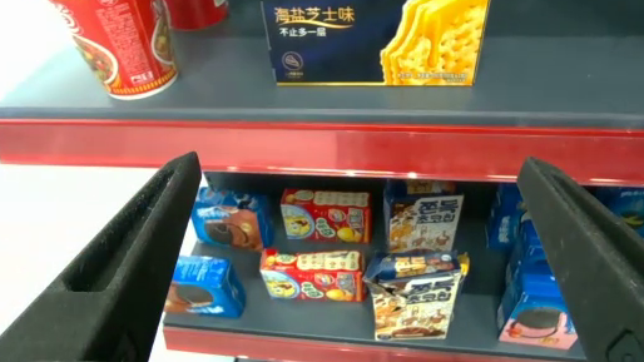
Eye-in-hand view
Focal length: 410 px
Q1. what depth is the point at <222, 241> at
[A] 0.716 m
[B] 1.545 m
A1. [A] 0.716 m

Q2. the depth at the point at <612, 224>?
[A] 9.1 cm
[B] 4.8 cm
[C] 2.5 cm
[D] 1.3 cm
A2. [A] 9.1 cm

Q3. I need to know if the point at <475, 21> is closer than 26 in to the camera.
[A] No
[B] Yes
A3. [B] Yes

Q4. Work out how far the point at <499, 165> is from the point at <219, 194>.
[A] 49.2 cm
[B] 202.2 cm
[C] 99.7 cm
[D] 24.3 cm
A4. [A] 49.2 cm

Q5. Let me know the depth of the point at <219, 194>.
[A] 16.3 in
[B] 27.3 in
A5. [B] 27.3 in

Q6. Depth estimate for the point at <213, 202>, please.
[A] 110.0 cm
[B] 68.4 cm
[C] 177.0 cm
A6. [B] 68.4 cm

